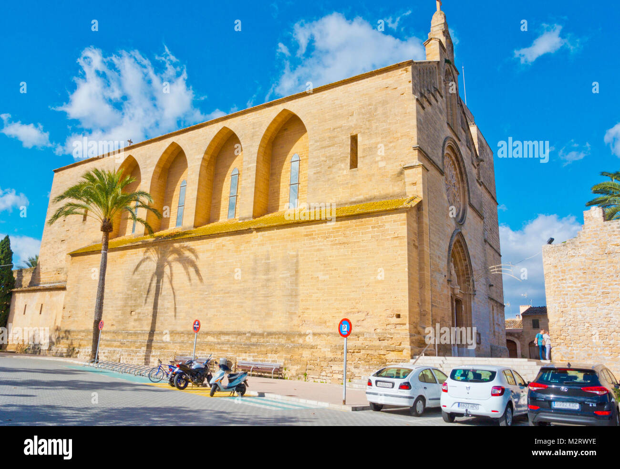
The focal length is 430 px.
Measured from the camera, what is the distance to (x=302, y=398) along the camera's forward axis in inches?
434

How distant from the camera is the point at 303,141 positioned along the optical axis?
20703 millimetres

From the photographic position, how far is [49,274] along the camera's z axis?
93.9 ft

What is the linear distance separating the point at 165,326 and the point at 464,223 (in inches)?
617

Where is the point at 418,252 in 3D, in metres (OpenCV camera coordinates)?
(3.93, 0.65, 15.71)

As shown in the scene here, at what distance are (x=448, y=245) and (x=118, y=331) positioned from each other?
16.9 m

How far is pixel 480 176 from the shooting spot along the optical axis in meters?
27.3

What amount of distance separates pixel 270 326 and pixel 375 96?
409 inches

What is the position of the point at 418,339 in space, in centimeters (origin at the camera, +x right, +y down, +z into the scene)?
(371, 358, 1474)

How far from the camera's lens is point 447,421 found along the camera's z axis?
348 inches

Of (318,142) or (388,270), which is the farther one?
(318,142)

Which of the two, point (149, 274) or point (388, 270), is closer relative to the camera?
point (388, 270)

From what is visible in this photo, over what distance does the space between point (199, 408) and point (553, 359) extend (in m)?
14.6

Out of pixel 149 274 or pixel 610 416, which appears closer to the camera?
pixel 610 416

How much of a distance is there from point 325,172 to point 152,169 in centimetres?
1225

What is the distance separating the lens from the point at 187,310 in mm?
20000

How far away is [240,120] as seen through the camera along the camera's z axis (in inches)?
884

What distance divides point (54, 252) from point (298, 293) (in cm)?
2085

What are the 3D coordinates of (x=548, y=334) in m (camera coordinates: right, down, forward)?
(10.02, 4.19, 18.11)

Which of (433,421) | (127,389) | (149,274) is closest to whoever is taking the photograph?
(433,421)

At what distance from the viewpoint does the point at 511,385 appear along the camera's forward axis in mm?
8688

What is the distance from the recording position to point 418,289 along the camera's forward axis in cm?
1527

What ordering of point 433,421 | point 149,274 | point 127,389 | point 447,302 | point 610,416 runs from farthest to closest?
1. point 149,274
2. point 447,302
3. point 127,389
4. point 433,421
5. point 610,416
